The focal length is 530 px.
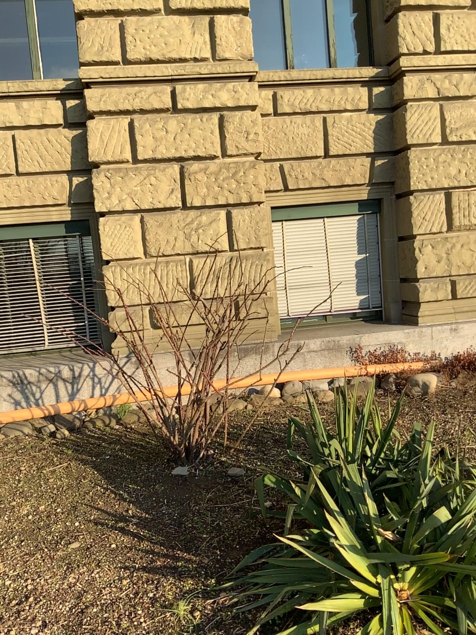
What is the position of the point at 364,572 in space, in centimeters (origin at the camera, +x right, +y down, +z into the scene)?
(49, 102, 204)

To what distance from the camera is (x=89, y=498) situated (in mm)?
3342

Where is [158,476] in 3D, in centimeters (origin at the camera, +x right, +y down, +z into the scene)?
(-54, 114, 361)

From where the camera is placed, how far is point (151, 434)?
4.50m

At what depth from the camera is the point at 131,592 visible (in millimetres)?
2375

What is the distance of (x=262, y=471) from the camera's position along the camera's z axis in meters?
3.52

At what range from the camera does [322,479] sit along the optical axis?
250cm

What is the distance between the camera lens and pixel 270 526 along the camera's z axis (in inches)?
112

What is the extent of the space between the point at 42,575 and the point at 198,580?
778 millimetres

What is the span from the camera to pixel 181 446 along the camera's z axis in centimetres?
389

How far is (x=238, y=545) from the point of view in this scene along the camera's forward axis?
270cm

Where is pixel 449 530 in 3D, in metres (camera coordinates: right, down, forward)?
(0.76, 0.79, 1.90)

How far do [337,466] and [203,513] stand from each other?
1.02 m

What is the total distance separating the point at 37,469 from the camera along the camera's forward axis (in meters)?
3.92
